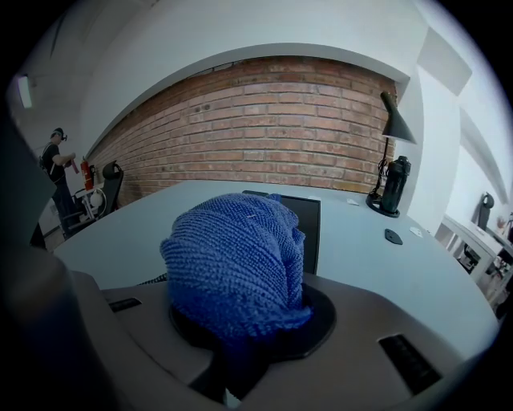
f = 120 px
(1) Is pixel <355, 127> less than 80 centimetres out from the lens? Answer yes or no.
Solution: Yes
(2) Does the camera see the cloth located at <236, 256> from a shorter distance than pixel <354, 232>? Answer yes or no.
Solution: Yes
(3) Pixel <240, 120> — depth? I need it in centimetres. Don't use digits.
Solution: Fifty-five centimetres
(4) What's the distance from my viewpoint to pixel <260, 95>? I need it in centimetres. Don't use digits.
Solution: Forty-eight centimetres
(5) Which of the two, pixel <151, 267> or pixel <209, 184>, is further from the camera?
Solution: Pixel <209, 184>
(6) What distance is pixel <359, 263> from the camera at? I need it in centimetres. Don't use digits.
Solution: Eighteen centimetres
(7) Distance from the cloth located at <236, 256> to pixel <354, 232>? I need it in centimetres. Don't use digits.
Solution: Thirty-three centimetres
